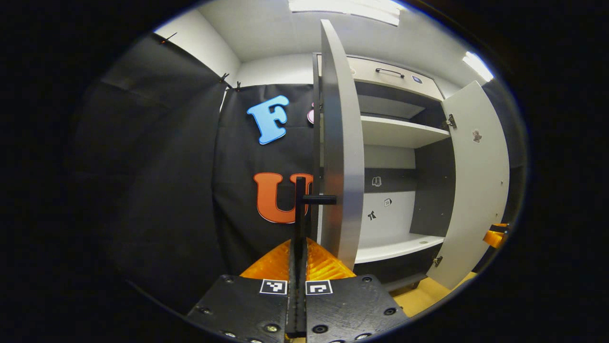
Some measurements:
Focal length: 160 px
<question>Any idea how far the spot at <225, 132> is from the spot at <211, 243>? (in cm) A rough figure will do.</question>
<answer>66</answer>
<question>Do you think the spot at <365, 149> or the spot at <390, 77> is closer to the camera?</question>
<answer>spot at <390, 77></answer>
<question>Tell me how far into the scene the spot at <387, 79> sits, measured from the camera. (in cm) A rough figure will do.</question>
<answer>33</answer>
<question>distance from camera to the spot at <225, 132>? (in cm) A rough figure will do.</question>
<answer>74</answer>
